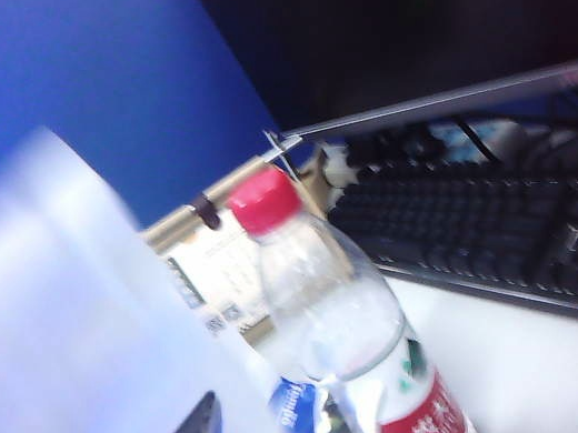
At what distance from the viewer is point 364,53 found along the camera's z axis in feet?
1.390

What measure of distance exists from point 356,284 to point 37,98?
0.554 metres

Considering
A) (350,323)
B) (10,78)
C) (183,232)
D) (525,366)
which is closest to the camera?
(350,323)

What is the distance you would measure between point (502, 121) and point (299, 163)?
34.7cm

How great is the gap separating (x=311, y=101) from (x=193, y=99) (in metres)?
0.297

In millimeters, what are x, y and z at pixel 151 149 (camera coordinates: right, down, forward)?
(-193, -95, 721)

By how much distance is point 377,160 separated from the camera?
0.634m

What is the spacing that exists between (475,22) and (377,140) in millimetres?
281

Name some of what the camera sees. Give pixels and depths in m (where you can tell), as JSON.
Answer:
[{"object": "keyboard", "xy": [510, 227], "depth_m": 0.401}, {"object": "tissue", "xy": [55, 314]}]

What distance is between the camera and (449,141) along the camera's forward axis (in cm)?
57.8

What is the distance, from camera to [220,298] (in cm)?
53.3

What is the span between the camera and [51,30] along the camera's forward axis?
2.101 ft

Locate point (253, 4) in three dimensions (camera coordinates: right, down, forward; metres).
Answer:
(-0.032, -0.193, 0.458)

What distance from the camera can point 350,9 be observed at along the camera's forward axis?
0.400m

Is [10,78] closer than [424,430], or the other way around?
[424,430]

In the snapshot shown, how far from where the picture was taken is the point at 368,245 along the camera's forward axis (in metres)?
0.517

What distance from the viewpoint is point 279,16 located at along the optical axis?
44.9 centimetres
